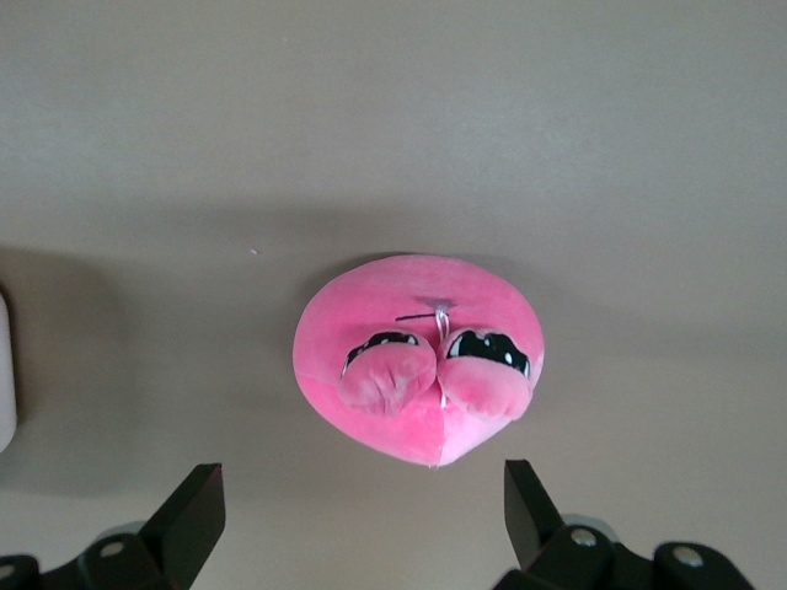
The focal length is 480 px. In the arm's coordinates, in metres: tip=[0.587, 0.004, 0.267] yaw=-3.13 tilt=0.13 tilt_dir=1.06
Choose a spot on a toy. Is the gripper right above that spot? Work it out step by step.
Toy: at (419, 349)
Spot straight below the gripper: (382, 384)
Gap right in the image: about 0.018 m
Gap up in the image: about 0.013 m
Image right, in the arm's axes = (cos(yaw), sin(yaw)) = (cos(-3.13), sin(-3.13)) = (-1.000, -0.012)
Image up, in the arm's axes = (-sin(yaw), cos(yaw)) = (0.012, -1.000)
Move = gap right * image right + gap up * image up = 0.018 * (-1.000, -0.012) + 0.013 * (0.012, -1.000) = (-0.018, -0.013) m
Goal = tip + move = (0.587, 0.004) + (-0.018, -0.013) = (0.569, -0.009) m
Length of the move = sqrt((-0.018)^2 + (-0.013)^2) = 0.022 m
Lined up (within 0.02 m)? 0.022 >= 0.02, so no
